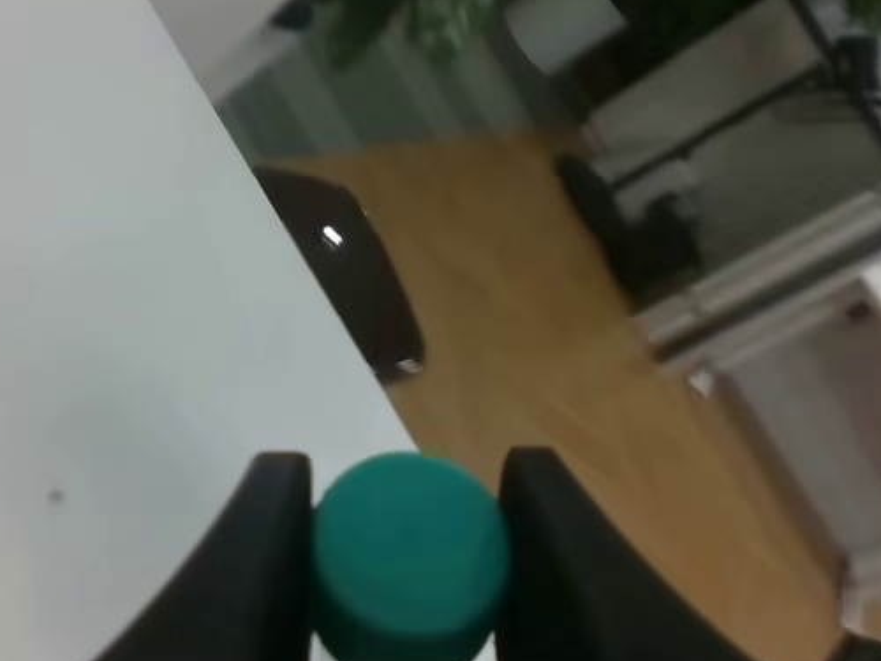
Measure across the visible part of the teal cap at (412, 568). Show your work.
True size ≈ 2.0 cm
Edge pixels: (314, 568), (508, 568)
Size in pixels = 508 - 314 = 194 px
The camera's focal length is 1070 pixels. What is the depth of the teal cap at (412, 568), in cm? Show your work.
Distance from the camera = focal length × true size / size in pixels = 1070 × 2.0 / 194 = 11.0 cm
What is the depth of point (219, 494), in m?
0.527
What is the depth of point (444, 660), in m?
0.104
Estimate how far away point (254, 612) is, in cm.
8.7
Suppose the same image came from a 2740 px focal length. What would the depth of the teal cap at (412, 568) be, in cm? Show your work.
Distance from the camera = focal length × true size / size in pixels = 2740 × 2.0 / 194 = 28.2 cm
